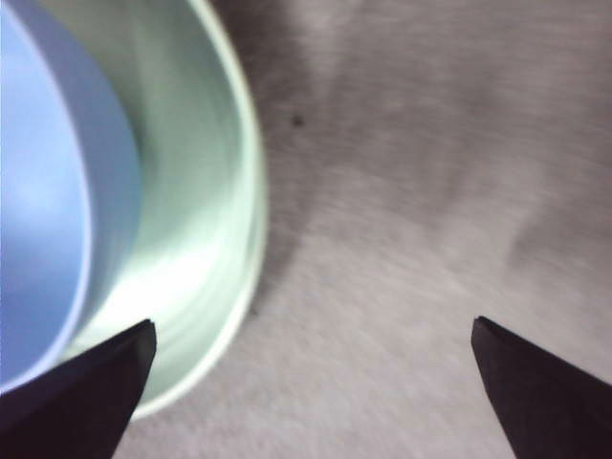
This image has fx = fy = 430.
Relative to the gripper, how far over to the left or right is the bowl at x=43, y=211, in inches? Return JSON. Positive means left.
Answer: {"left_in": 4.4}
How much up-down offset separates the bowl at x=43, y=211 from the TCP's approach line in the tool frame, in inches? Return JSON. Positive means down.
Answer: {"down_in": -0.6}
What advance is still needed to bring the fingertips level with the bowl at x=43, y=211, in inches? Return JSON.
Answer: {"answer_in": 2.5}
